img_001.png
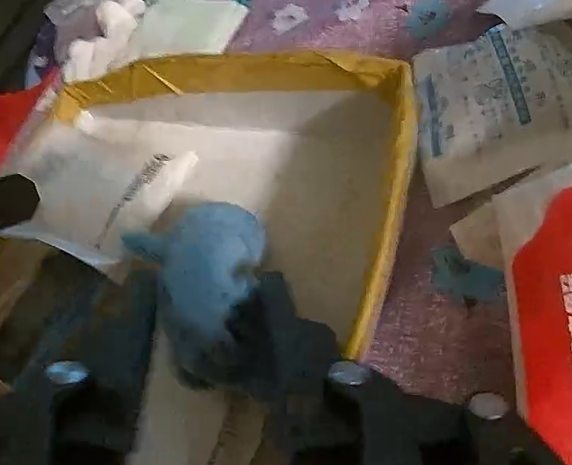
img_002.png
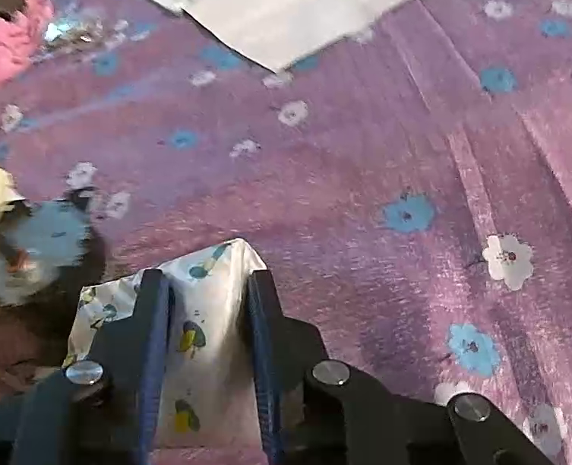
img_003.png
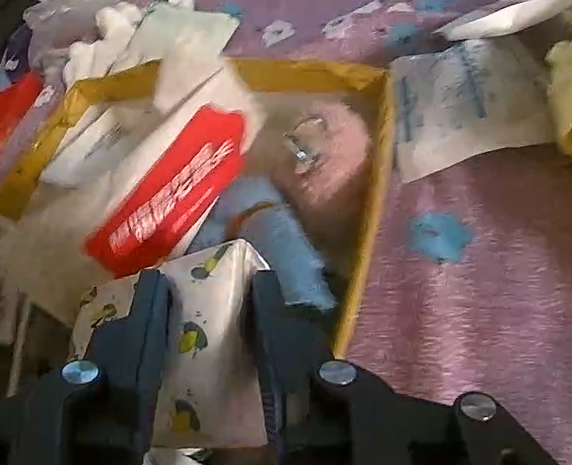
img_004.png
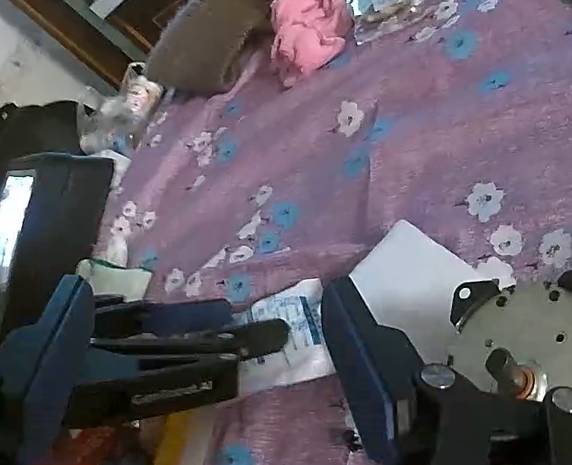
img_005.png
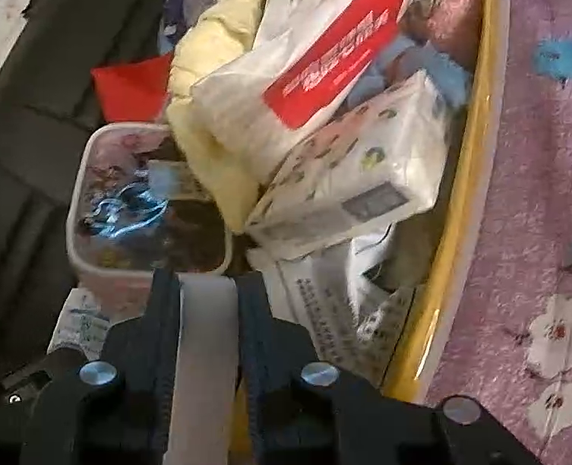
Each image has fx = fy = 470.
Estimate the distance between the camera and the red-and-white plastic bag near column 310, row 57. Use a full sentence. The red-and-white plastic bag near column 310, row 57 is at a depth of 17.3 centimetres.
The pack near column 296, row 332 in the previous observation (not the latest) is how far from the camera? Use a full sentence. The distance from the camera to the pack near column 296, row 332 in the previous observation (not the latest) is 24.7 centimetres.
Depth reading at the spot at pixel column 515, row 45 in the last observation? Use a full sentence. The depth of the spot at pixel column 515, row 45 in the last observation is 18.2 centimetres.
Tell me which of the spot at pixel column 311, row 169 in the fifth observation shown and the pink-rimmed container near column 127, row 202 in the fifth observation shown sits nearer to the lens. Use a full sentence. Of the two, the spot at pixel column 311, row 169 in the fifth observation shown and the pink-rimmed container near column 127, row 202 in the fifth observation shown, the one nearest the camera is the spot at pixel column 311, row 169 in the fifth observation shown.
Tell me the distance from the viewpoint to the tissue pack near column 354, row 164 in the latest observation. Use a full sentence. The camera sees the tissue pack near column 354, row 164 in the latest observation at a depth of 13.8 centimetres.
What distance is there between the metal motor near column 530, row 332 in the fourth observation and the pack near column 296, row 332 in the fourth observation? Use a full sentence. The metal motor near column 530, row 332 in the fourth observation and the pack near column 296, row 332 in the fourth observation are 13.1 centimetres apart.
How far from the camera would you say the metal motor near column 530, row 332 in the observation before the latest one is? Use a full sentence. From the lens, the metal motor near column 530, row 332 in the observation before the latest one is about 14.3 centimetres away.
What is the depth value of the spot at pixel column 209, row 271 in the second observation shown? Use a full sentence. The distance between the lens and the spot at pixel column 209, row 271 in the second observation shown is 11.8 centimetres.
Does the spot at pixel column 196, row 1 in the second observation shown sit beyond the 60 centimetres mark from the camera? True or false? False.
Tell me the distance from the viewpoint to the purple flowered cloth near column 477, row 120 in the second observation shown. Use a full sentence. Measured from the camera, the purple flowered cloth near column 477, row 120 in the second observation shown is 22.9 centimetres away.
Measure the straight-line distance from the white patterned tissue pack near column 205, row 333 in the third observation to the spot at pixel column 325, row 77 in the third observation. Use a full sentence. Going straight from the white patterned tissue pack near column 205, row 333 in the third observation to the spot at pixel column 325, row 77 in the third observation covers 12.8 centimetres.
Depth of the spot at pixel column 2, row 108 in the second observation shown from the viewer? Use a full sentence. From where the picture was taken, the spot at pixel column 2, row 108 in the second observation shown is about 37.1 centimetres away.
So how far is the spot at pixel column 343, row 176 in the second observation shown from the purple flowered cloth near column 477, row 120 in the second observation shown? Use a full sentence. The spot at pixel column 343, row 176 in the second observation shown and the purple flowered cloth near column 477, row 120 in the second observation shown sit about 8.0 centimetres from each other.
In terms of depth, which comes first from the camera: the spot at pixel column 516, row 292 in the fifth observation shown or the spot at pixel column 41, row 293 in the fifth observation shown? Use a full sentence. Checking the spot at pixel column 516, row 292 in the fifth observation shown against the spot at pixel column 41, row 293 in the fifth observation shown, the one with less depth is the spot at pixel column 516, row 292 in the fifth observation shown.
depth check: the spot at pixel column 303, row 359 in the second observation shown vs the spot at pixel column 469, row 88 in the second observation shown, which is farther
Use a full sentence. Of the spot at pixel column 303, row 359 in the second observation shown and the spot at pixel column 469, row 88 in the second observation shown, the more distant from the viewpoint is the spot at pixel column 469, row 88 in the second observation shown.
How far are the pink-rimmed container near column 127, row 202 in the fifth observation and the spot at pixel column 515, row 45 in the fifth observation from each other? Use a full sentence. From the pink-rimmed container near column 127, row 202 in the fifth observation to the spot at pixel column 515, row 45 in the fifth observation it is 18.7 centimetres.
